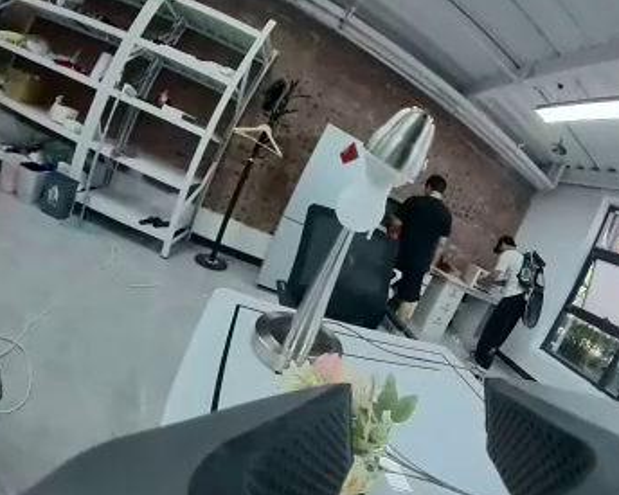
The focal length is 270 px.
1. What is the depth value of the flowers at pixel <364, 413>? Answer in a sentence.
The scene depth at the flowers at pixel <364, 413> is 23 cm.
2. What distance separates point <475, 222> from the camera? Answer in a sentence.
Measured from the camera, point <475, 222> is 309 cm away.
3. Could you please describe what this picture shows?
The picture shows a tilted view of a workspace with a metallic lamp-like object and flowers in the foreground, a dark chair behind them, white shelving and a coat stand to the left, and two people standing near the far wall.
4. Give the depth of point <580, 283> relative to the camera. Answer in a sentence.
Point <580, 283> lies at roughly 214 cm from the camera.
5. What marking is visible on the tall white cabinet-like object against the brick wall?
A red diamond-shaped marking is visible near its top.
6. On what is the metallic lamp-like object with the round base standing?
It is standing on a white table.
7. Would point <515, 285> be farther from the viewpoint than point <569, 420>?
Yes.
